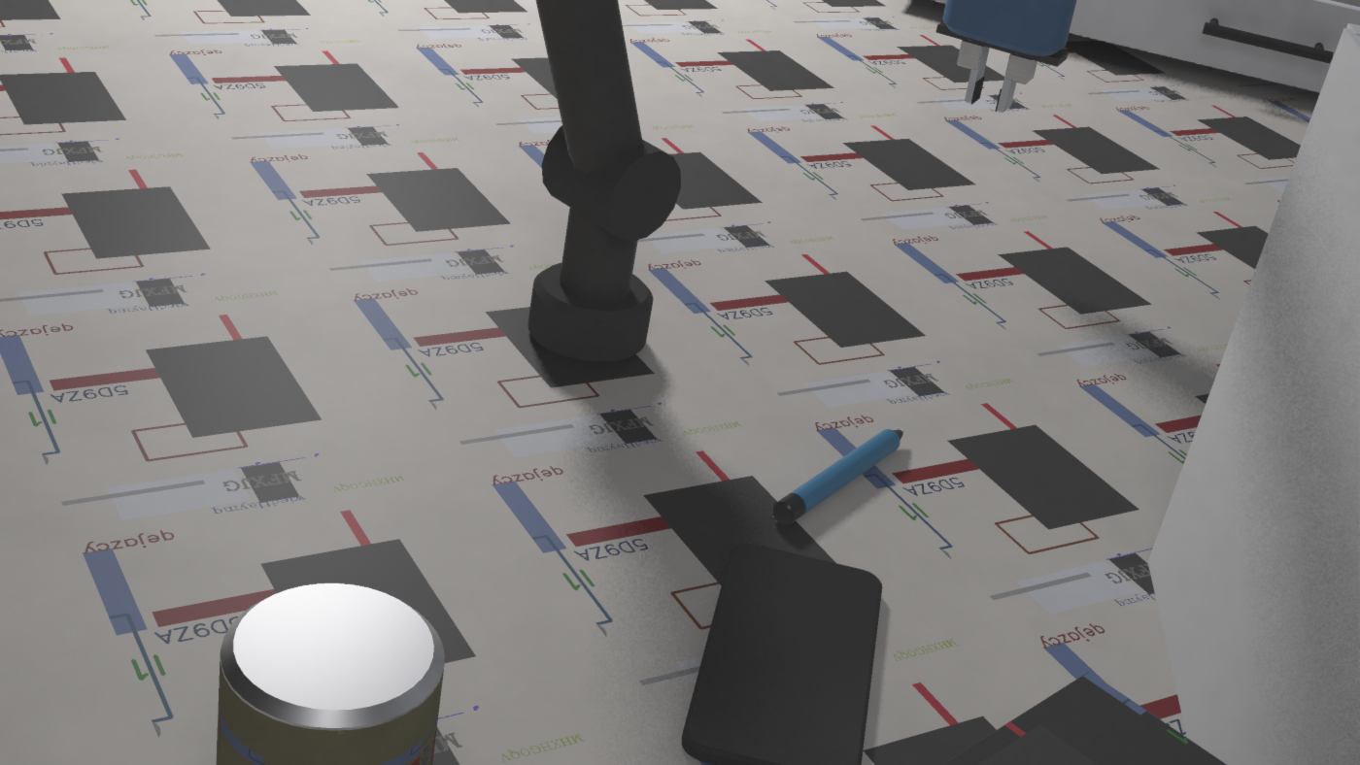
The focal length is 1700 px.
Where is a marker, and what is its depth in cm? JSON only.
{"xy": [835, 477], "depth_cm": 90.0}
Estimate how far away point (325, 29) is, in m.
1.398
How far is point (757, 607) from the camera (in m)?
0.796
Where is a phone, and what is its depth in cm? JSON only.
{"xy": [785, 663], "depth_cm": 76.3}
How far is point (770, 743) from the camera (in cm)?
71.6
